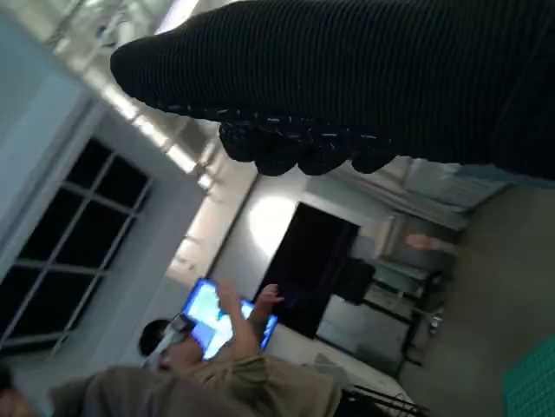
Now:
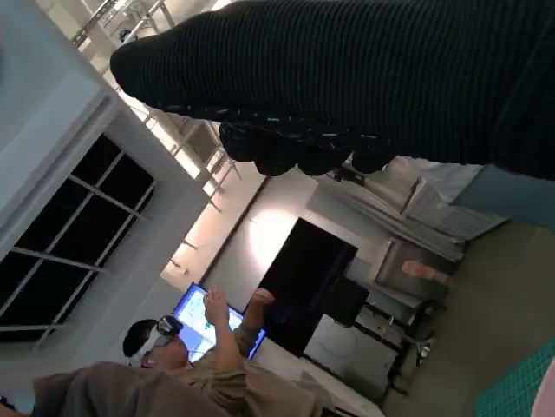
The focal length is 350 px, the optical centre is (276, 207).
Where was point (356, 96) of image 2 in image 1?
on the gripper
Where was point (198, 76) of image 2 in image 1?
on the gripper
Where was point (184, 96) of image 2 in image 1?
on the gripper
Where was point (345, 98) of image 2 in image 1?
on the gripper
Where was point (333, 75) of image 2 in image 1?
on the gripper
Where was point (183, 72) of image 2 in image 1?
on the gripper
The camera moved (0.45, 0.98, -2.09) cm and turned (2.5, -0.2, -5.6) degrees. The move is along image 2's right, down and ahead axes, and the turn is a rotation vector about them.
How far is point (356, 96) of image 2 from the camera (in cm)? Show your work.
In image 1: it moves with the camera, so can't triangulate
Estimated depth ≈ 6.3 cm
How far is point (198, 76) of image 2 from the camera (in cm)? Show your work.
In image 1: it moves with the camera, so can't triangulate
Estimated depth ≈ 7.5 cm
